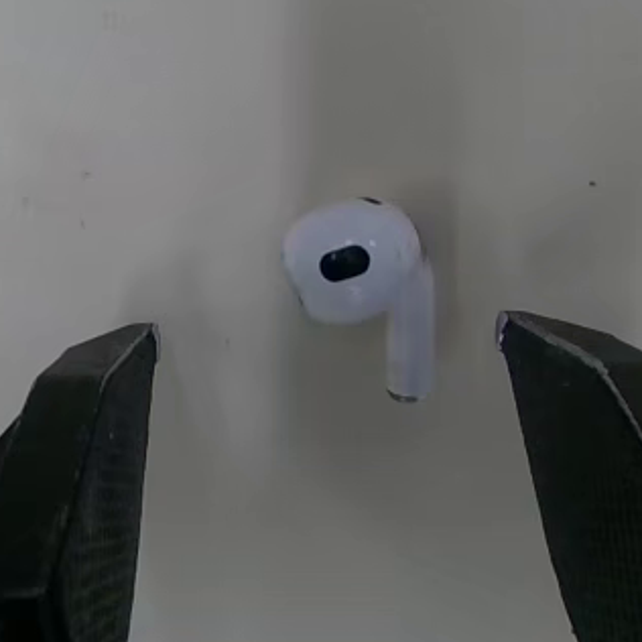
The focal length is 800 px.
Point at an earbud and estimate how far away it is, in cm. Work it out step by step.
Location: (356, 267)
Edges: (332, 322), (432, 272)
Span in pixels = √((432 − 332)² + (322 − 272)²) = 112 px
Real span ≈ 1.4 cm
Distance from the camera = focal length × real span / span in pixels = 800 × 1.4 / 112 = 10.0 cm
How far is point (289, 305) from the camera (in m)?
0.11
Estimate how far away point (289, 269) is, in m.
0.10
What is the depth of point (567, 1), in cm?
9.3
